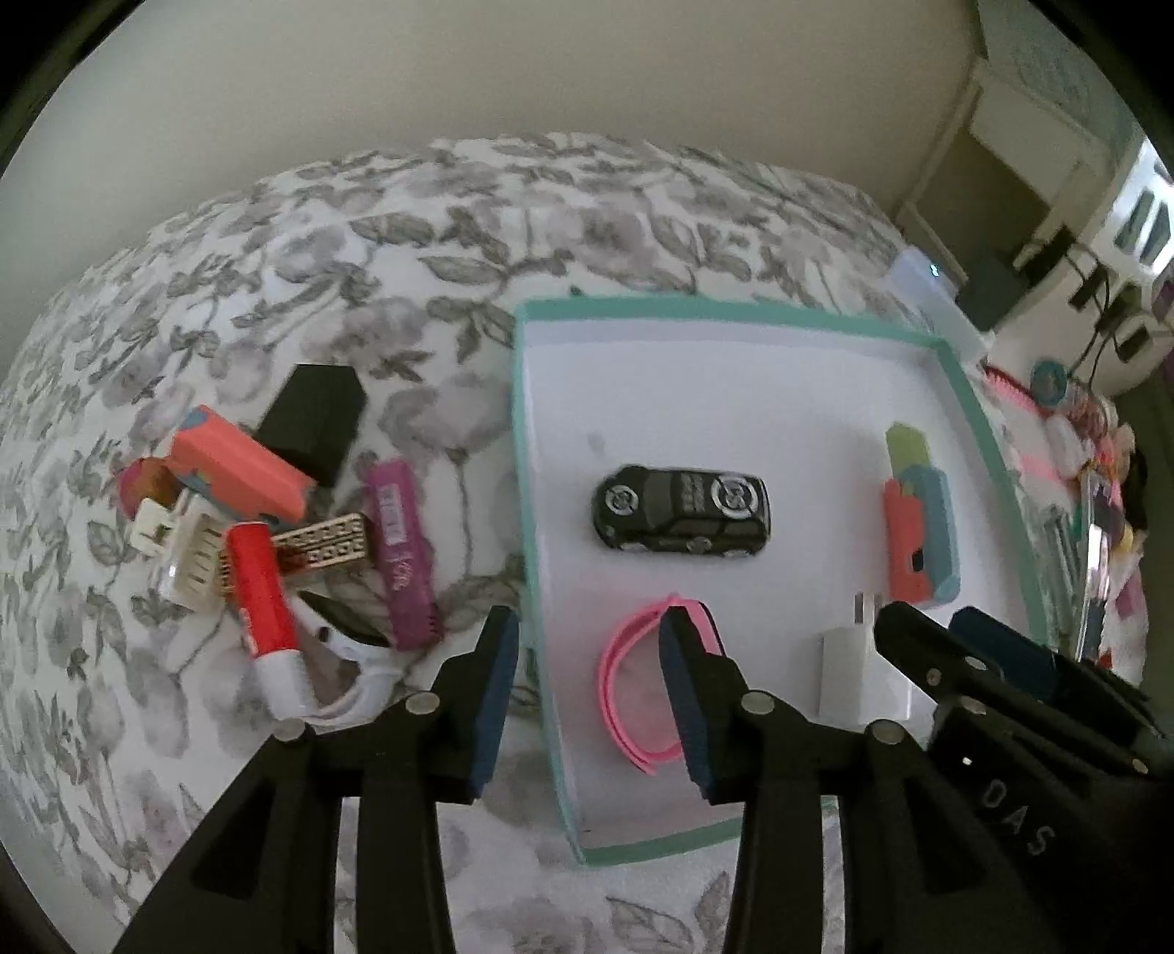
Is the pixel column number of the white charger plug higher than that of the image's centre column?
Answer: Yes
Numbering the items starting from the image's left edge, which gets number 1, the red tube or the white charger plug?
Answer: The red tube
To bring the red tube horizontally closer to the black toy car, is moving it rightward in the image the wrong way?
Answer: No
